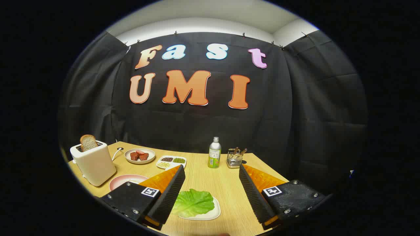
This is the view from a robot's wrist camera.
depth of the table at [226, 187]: 38.8 centimeters.
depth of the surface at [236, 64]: 77.6 centimeters.
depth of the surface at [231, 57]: 76.8 centimeters.
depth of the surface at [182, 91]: 78.9 centimeters.
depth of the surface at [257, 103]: 81.1 centimeters.
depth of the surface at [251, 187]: 8.6 centimeters.
